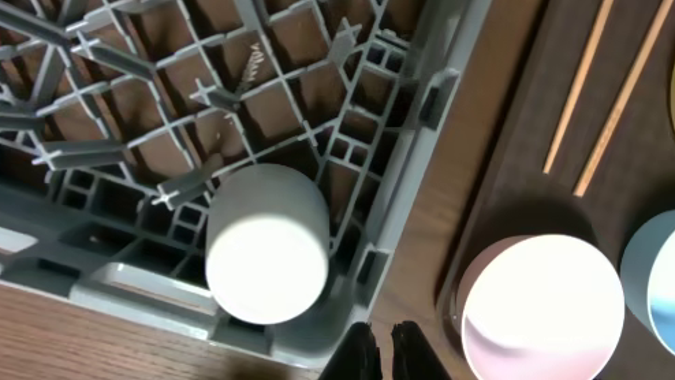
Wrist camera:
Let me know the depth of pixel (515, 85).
Looks like 31.6 cm.

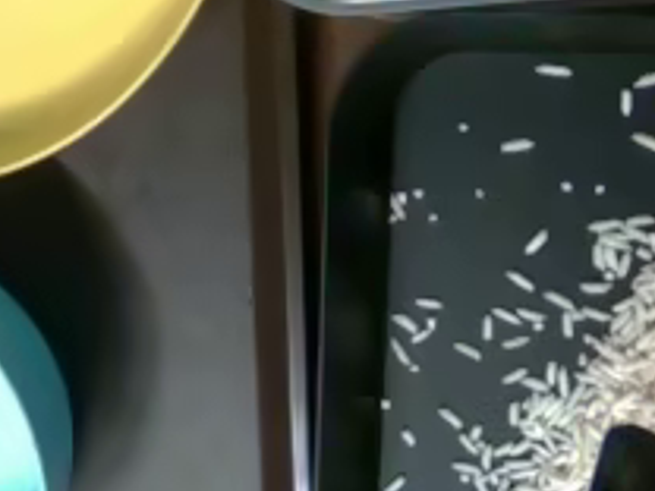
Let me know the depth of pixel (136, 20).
Looks like 24.9 cm.

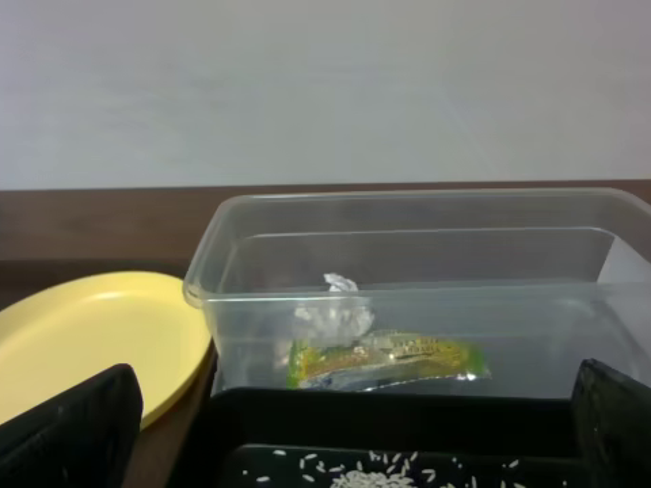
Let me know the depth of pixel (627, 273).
Looks like 32.0 cm.

